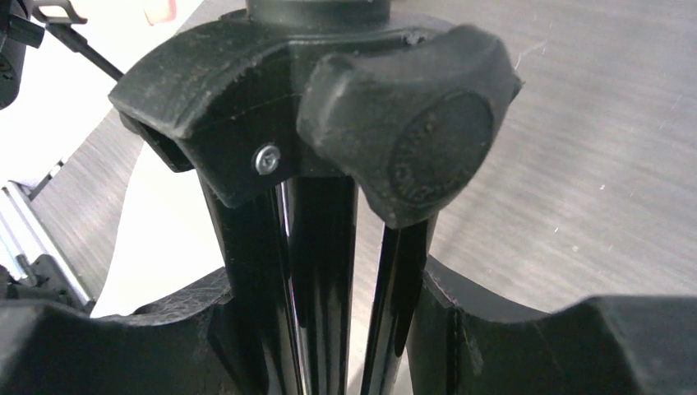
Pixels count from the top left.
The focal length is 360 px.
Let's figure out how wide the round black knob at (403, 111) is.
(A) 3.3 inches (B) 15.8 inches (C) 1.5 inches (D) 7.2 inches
C
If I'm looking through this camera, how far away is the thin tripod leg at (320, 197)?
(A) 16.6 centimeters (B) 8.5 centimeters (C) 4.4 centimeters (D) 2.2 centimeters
B
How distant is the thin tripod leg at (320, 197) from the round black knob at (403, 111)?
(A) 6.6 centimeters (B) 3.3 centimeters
B
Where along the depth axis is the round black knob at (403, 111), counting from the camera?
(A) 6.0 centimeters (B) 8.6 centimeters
A
